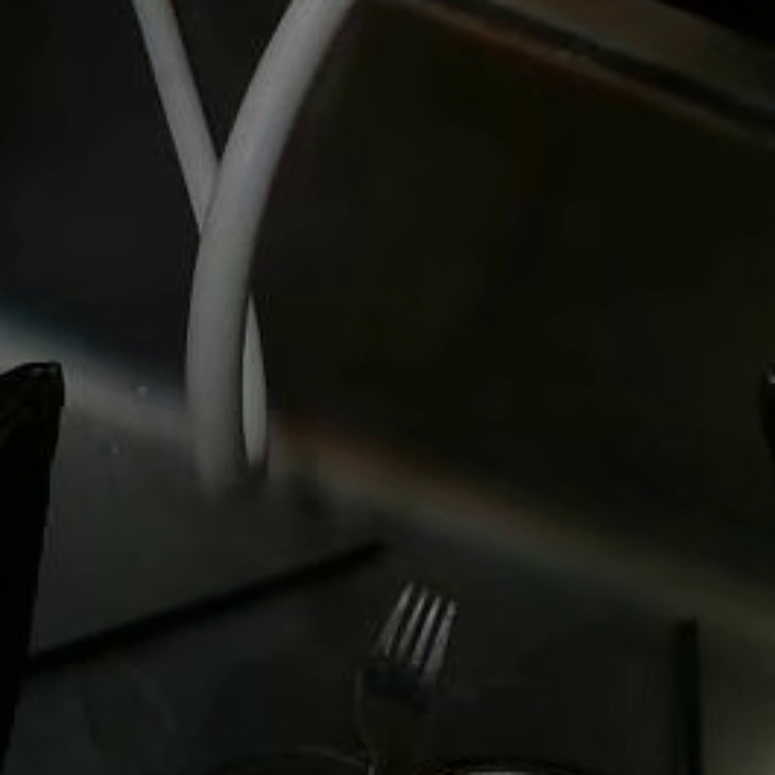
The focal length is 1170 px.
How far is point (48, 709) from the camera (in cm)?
37.0
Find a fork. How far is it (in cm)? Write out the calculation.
Pixel: (399, 674)
Edge pixels: (357, 677), (434, 695)
Size in the image = sqrt((434 - 357)^2 + (695 - 677)^2) = 79 px
Actual size ≈ 2.8 cm
Distance = focal length * actual size / size in the image = 1170 * 2.8 / 79 = 41.5 cm
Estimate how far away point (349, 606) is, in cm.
42.8
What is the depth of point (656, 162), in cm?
36.0
